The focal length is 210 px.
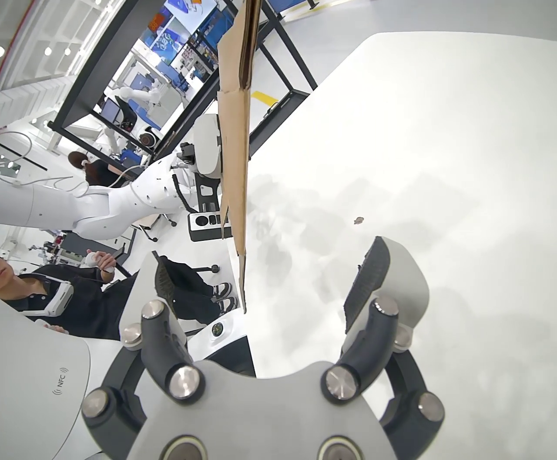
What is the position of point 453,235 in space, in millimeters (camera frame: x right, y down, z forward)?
(202, 5, 221)

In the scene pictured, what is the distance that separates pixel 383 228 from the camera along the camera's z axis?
10.91 inches

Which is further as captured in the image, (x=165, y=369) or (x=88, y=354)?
(x=88, y=354)

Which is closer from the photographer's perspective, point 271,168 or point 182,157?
point 182,157

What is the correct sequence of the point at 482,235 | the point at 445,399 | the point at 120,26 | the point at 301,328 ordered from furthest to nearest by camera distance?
the point at 120,26, the point at 301,328, the point at 482,235, the point at 445,399

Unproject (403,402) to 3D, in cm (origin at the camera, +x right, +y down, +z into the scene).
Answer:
(4.6, 5.8, 6.8)

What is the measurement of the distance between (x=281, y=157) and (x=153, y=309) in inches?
18.82

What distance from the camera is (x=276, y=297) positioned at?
34.5 cm

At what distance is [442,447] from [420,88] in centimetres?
46.3

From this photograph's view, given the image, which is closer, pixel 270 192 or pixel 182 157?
pixel 182 157

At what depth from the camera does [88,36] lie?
3.435 metres

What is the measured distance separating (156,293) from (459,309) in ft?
0.851

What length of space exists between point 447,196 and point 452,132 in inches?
3.94

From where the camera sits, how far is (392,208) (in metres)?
0.280

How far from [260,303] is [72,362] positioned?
0.302 meters

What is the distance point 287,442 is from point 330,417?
1.2 centimetres

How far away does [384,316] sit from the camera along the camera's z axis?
0.076m

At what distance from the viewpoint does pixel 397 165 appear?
11.79 inches

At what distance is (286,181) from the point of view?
45.3cm

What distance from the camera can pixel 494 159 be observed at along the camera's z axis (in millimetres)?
219

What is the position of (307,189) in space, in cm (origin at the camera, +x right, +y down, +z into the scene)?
(6.9, -7.6, 40.3)

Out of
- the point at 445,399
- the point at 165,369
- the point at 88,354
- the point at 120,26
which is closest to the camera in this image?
the point at 165,369

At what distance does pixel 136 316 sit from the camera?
0.085m
